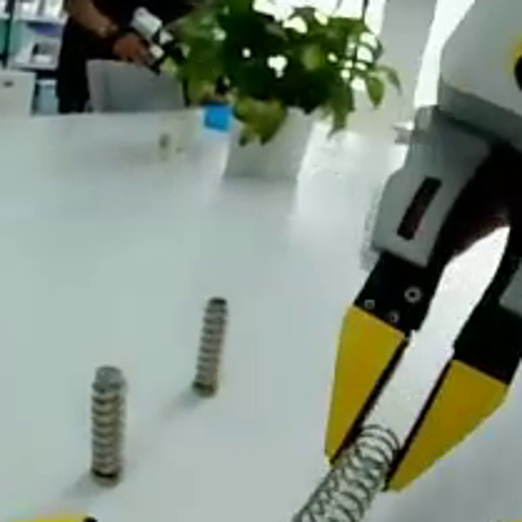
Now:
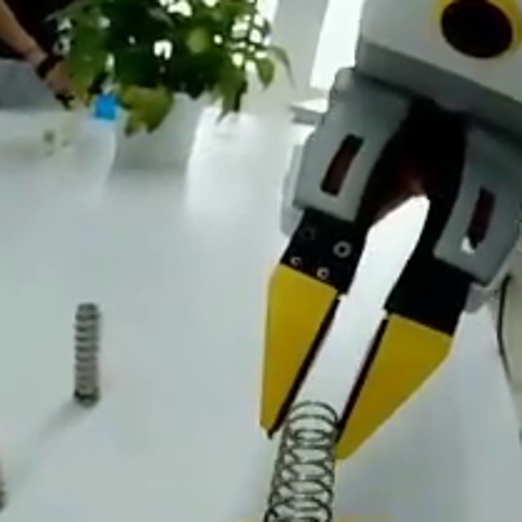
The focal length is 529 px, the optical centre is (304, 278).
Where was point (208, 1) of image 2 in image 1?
[321, 18]
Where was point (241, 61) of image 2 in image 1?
[347, 79]
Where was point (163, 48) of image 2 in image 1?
[278, 63]
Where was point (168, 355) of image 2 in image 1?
[282, 357]
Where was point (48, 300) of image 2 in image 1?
[167, 297]
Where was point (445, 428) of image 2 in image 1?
out of view
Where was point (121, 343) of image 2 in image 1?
[237, 342]
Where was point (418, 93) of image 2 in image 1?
moved
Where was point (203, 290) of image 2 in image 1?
[315, 299]
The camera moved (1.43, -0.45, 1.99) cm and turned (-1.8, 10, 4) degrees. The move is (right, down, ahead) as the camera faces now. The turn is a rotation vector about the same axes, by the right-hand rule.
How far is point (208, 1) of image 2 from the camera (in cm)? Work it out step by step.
Same point in image 1: (321, 18)
Lens distortion: too large to triangulate
Depth ≈ 75.8 cm
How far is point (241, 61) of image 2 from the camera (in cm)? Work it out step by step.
Same point in image 1: (347, 79)
Lens distortion: too large to triangulate
Depth ≈ 79.9 cm
